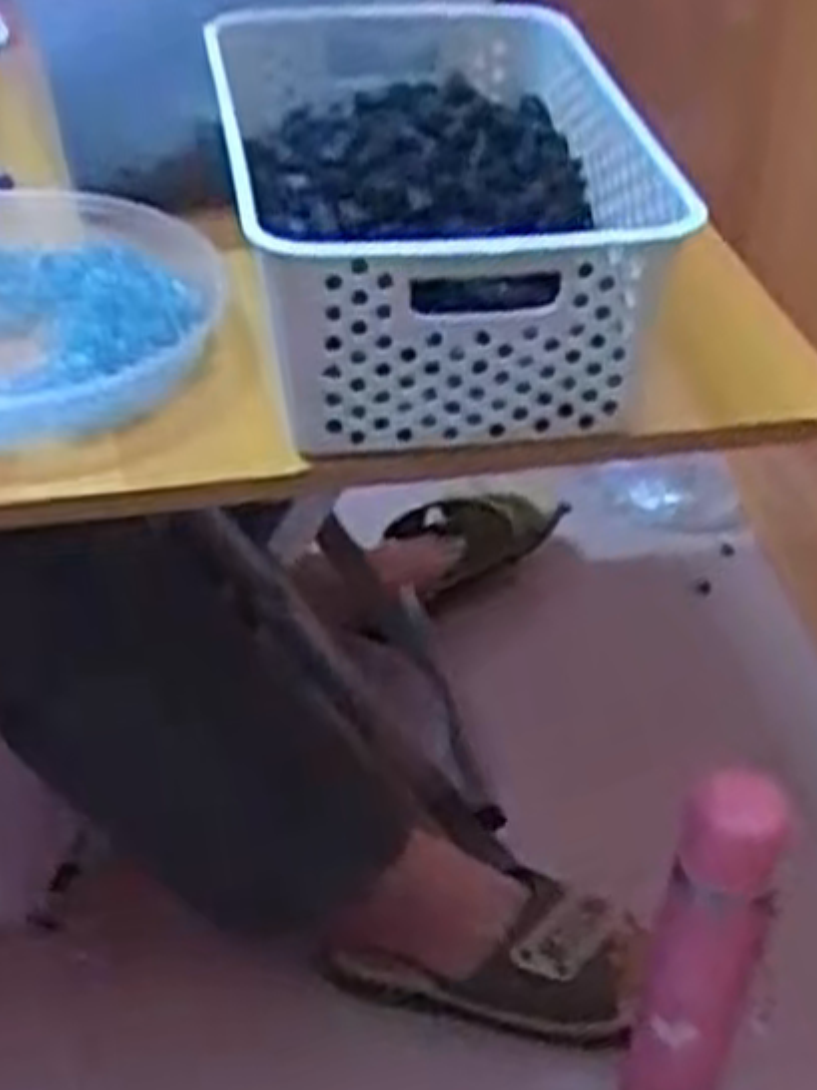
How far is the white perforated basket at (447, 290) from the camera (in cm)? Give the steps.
Edges: (236, 218), (708, 218)
Physical size: about 24.7 cm
Size in pixels = 708 - 236 = 472 px
Focal length: about 1500 px
Depth = focal length * physical size / size in pixels = 1500 * 24.7 / 472 = 78.5 cm
